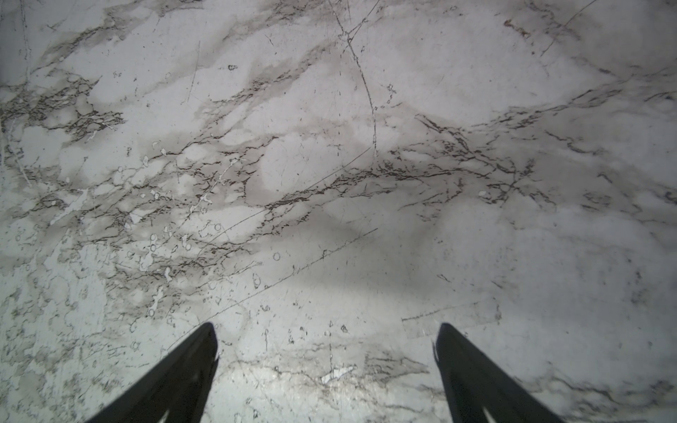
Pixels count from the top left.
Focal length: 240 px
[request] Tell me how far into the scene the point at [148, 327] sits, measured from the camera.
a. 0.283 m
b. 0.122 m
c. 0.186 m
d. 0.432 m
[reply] c. 0.186 m
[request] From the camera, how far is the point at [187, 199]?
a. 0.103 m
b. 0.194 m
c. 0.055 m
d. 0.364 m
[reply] b. 0.194 m
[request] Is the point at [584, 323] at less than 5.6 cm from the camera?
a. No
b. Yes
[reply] a. No
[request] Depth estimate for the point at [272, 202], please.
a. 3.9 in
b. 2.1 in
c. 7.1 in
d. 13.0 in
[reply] c. 7.1 in
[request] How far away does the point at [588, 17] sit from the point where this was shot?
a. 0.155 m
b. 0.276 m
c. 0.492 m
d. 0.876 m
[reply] a. 0.155 m
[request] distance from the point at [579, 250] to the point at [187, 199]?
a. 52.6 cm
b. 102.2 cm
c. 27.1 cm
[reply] c. 27.1 cm
